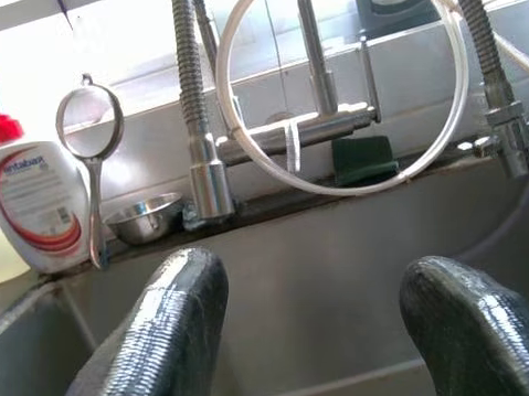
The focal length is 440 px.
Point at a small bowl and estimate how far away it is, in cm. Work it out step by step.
Pixel: (148, 220)
Endpoints: (113, 232), (181, 209)
Span in pixels = √((181 - 113)² + (232 - 209)²) = 72 px
True span ≈ 7.5 cm
Depth = focal length × true span / span in pixels = 440 × 7.5 / 72 = 45.8 cm
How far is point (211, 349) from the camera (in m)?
0.084
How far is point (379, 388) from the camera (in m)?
0.508
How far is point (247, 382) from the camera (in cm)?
51.5
